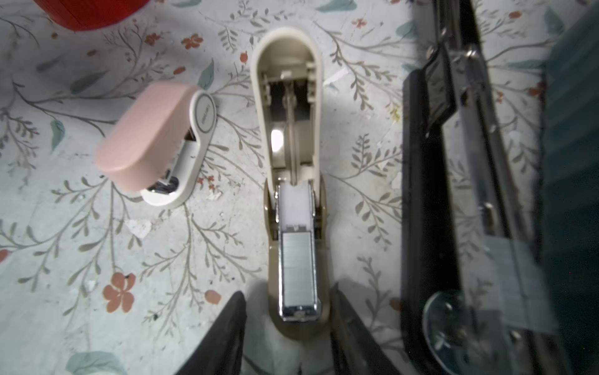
The along-axis distance from the fingertips to the pink stapler @ <152, 136> works out to 0.031 m.
The along-axis distance from the fingertips to the beige stapler @ <291, 156> works out to 0.020 m.
Compared with the jaws, the pink stapler @ <152, 136> is off to the left.
To line the gripper up with the beige stapler @ <291, 156>, it needs to move 0.003 m to the right.
